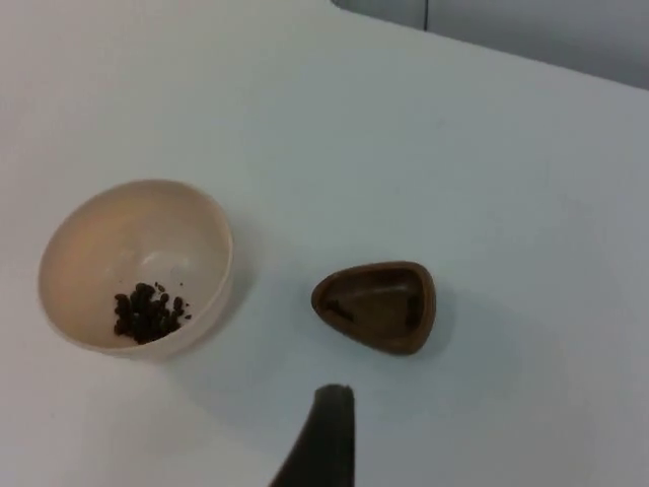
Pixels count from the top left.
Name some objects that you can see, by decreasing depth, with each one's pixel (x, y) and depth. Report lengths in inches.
beige bowl: [174, 234]; 20.6 in
dark brown bean: [121, 327]; 19.6 in
brown wooden bowl: [388, 307]; 19.1 in

